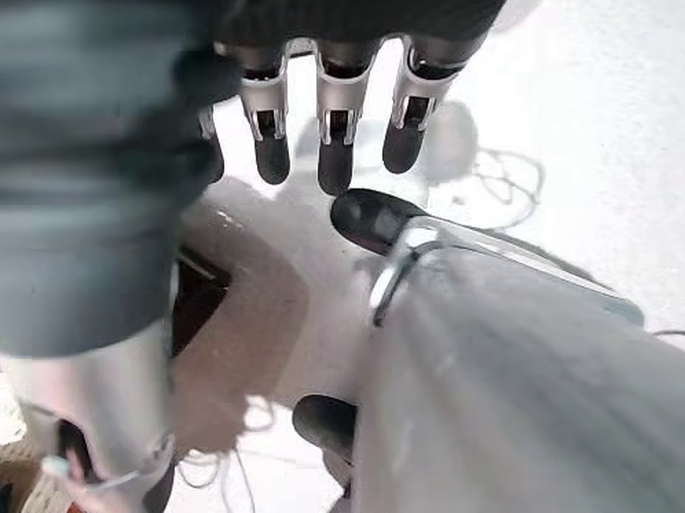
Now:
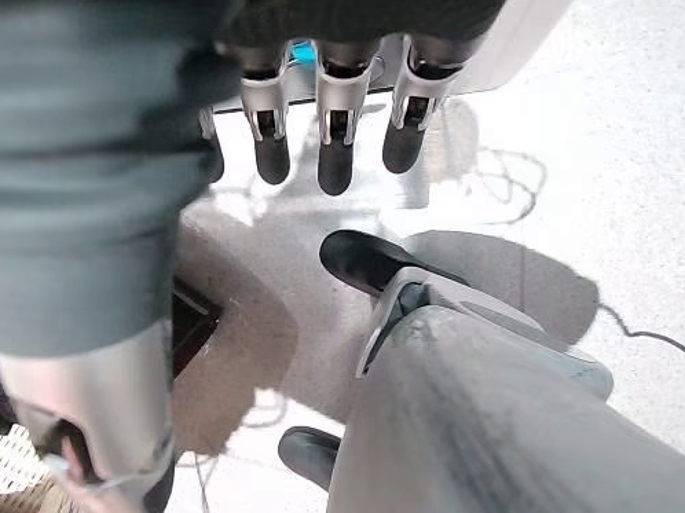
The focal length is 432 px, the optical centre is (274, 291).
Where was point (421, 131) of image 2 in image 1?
on the gripper
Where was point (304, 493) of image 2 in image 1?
[319, 465]
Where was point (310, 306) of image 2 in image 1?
[320, 268]
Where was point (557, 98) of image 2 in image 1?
[572, 38]
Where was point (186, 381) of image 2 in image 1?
[195, 353]
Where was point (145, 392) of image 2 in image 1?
on the gripper
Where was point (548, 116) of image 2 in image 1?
[563, 57]
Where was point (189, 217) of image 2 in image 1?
hidden
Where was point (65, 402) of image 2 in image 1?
on the gripper
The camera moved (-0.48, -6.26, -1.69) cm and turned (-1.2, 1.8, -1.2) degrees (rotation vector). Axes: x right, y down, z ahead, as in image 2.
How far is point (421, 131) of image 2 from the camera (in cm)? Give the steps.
Same point in image 1: it moves with the camera, so can't triangulate
Depth ≈ 15.7 cm
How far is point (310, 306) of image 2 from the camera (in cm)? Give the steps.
Same point in image 1: (320, 268)
Lens distortion: small
With the camera's turn undone = (320, 268) rotated by (1.2, -1.8, 1.2) degrees = (307, 260)
Parallax in y = 260 - 306 = -46 px
Pixels from centre = 260 - 291 = -31 px
Depth = (focal length · move down - pixels from centre · move ahead) / parallax = (432 · (-6.26) - (-31) · (-1.69)) / (-46) = (-2704.32 - 52.39) / (-46) = -2756.71 / (-46) = 59.9 cm
